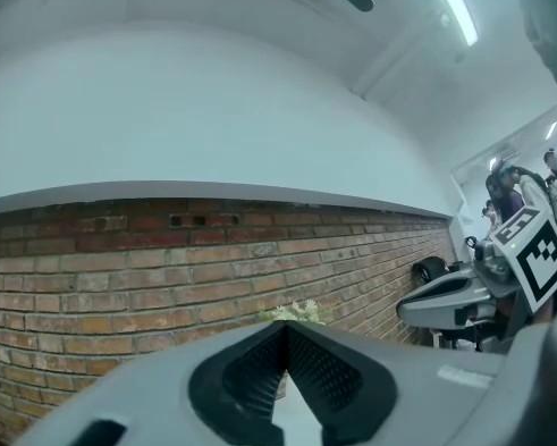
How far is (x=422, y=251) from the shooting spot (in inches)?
46.57

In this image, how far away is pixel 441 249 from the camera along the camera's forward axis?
1.491m

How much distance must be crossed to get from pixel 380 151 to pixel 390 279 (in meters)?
0.888

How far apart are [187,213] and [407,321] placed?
0.598 meters

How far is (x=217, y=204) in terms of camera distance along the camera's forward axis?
580mm

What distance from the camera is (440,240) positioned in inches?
61.62

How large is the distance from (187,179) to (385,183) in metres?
1.015

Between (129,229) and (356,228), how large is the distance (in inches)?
37.97

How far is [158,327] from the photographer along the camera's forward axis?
1.193 ft

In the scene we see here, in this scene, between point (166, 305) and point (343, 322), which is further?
point (343, 322)

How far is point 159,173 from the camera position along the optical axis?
1.285 feet

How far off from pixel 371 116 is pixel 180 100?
63.43 inches

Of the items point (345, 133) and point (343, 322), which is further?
point (345, 133)

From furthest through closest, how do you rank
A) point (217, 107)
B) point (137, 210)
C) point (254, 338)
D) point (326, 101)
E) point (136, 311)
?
1. point (326, 101)
2. point (217, 107)
3. point (137, 210)
4. point (136, 311)
5. point (254, 338)

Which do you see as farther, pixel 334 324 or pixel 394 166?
pixel 394 166

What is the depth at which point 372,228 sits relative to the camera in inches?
36.54

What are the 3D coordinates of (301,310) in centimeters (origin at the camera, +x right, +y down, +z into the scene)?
(6.3, 24.2, 43.7)

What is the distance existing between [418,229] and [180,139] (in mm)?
1756

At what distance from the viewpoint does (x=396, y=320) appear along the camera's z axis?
2.460 feet

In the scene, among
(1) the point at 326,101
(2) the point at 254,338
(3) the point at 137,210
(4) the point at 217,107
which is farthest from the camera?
(1) the point at 326,101

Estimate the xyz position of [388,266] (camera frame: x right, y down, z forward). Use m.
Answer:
(0.641, 0.242, 0.874)

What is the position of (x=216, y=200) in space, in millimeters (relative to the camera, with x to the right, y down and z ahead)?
(-218, -82, 585)

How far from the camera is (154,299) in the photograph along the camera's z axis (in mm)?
391
